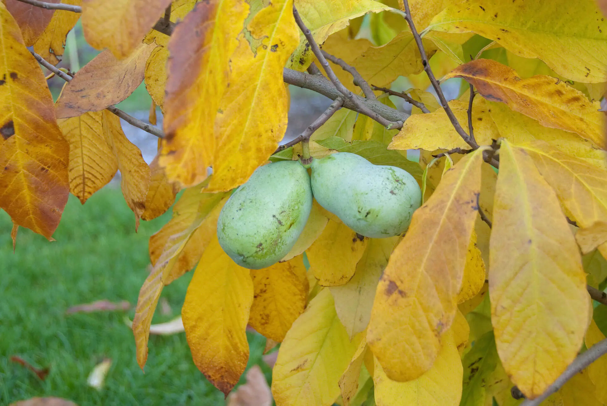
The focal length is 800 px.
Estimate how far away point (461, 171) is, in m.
0.587
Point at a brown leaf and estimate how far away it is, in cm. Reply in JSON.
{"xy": [104, 82], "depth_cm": 72.6}
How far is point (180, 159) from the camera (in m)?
0.523
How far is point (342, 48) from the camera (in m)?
0.926
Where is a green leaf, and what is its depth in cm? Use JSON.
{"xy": [374, 153], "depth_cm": 70.3}
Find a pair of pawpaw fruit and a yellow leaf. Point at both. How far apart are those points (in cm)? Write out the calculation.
Pair of pawpaw fruit: pixel (292, 199), depth: about 64.4 cm
Yellow leaf: pixel (534, 276), depth: about 55.3 cm
Gap in the image plane: about 17.6 cm
Depth gap = 64.4 - 55.3 = 9.1 cm
Distance = sqrt(gap in the image plane^2 + depth gap^2) = sqrt(17.6^2 + 9.1^2) = 19.8 cm
